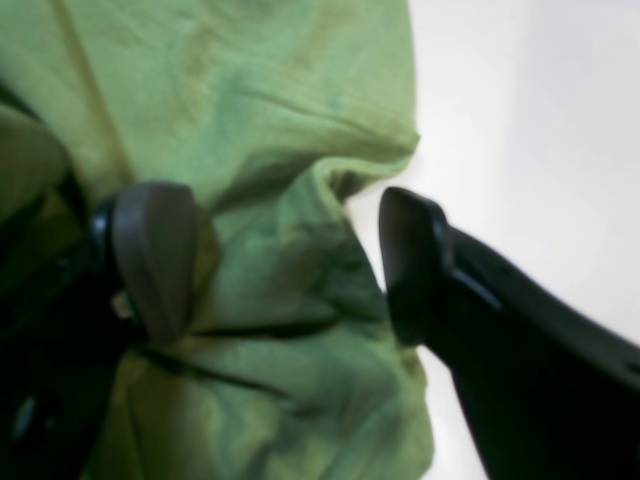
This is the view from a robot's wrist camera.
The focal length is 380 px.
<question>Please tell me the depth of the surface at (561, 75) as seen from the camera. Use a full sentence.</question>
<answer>Looking through the camera, the surface at (561, 75) is about 14.2 cm away.</answer>
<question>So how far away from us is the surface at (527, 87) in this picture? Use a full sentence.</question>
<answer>From the lens, the surface at (527, 87) is about 13.7 cm away.</answer>
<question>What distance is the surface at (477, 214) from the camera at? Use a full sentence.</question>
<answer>As far as I can tell, the surface at (477, 214) is 12.6 cm from the camera.</answer>
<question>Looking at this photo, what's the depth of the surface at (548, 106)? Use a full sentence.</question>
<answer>The z-distance from the camera to the surface at (548, 106) is 13.9 cm.</answer>
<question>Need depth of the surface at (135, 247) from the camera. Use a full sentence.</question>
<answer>The surface at (135, 247) appears at a camera distance of 7.2 cm.</answer>
